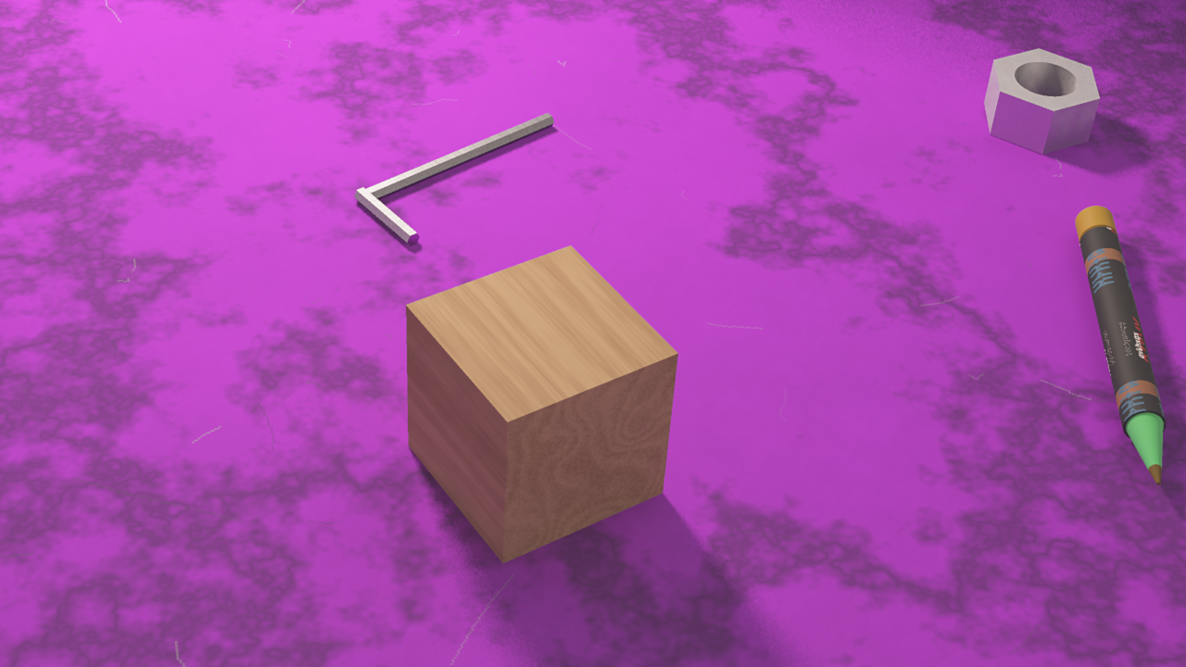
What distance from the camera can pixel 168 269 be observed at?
0.539 meters

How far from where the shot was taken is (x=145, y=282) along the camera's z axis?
0.534 m

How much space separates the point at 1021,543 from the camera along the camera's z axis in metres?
0.475

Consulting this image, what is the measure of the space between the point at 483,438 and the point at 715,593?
69 mm

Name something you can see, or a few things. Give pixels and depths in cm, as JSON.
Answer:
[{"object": "marker", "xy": [1122, 336], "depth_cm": 52.2}, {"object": "nut", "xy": [1040, 101], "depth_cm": 59.8}]

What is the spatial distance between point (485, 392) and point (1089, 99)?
262mm

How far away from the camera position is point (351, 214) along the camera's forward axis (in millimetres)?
563

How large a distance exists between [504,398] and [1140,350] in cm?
19.0

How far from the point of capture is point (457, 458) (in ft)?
1.519

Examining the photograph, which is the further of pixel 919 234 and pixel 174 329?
pixel 919 234

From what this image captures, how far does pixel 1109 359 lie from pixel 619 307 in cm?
14.9

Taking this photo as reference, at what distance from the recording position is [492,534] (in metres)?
0.460

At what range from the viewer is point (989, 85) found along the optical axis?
62.0cm

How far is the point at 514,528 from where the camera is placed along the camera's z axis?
1.491ft

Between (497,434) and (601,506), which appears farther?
(601,506)

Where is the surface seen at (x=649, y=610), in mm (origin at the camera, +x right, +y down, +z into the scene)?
(13, 66, 452)

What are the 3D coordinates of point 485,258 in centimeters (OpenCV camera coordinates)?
(-3.2, -2.2, 55.0)
